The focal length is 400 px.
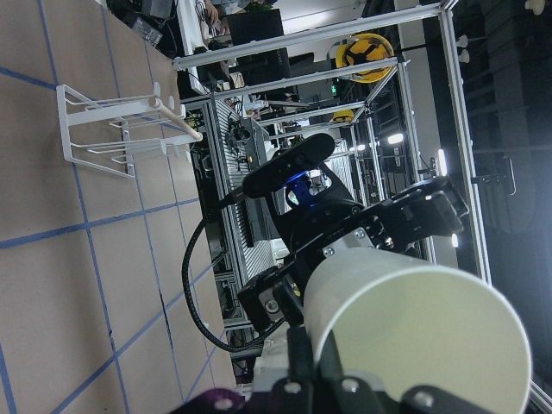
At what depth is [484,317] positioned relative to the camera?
0.172 m

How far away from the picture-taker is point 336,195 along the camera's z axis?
316 millimetres

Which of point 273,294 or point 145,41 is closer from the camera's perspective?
point 273,294

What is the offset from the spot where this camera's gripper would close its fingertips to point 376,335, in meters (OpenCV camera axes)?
(0.040, 0.011, 0.054)

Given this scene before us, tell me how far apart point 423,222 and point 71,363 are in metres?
0.588

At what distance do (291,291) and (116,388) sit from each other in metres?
0.619

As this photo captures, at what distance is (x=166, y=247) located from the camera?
3.413ft

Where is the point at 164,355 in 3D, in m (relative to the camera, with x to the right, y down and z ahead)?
(-0.268, 0.347, 0.925)

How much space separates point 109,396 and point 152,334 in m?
0.202

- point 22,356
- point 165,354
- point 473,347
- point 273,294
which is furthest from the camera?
point 165,354

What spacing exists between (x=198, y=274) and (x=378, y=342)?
1.113 m

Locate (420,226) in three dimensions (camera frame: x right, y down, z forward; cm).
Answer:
(8.2, 1.2, 23.4)

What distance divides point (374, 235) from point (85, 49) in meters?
0.772

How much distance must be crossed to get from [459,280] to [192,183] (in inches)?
49.33

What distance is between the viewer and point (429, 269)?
153 millimetres

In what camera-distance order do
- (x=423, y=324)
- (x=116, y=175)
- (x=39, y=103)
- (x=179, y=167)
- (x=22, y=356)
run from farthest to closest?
(x=179, y=167)
(x=116, y=175)
(x=39, y=103)
(x=22, y=356)
(x=423, y=324)

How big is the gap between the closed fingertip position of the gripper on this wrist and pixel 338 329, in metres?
0.056

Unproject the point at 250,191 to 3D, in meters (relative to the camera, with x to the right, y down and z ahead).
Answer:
(-0.024, -0.013, 0.328)

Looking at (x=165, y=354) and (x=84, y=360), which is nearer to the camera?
(x=84, y=360)

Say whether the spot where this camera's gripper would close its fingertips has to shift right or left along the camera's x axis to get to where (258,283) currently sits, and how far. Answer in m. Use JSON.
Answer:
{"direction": "left", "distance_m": 0.026}

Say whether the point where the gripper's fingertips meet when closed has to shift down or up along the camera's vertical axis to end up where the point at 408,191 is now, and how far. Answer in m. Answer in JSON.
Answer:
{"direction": "up", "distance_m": 0.068}

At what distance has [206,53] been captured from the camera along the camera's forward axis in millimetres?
1380

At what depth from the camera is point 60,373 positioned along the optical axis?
573 millimetres

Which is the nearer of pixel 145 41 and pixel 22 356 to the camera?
pixel 22 356

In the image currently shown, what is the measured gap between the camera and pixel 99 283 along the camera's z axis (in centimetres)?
71.2

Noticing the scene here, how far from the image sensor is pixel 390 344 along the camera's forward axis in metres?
0.212

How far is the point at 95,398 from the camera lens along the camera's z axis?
64.4cm
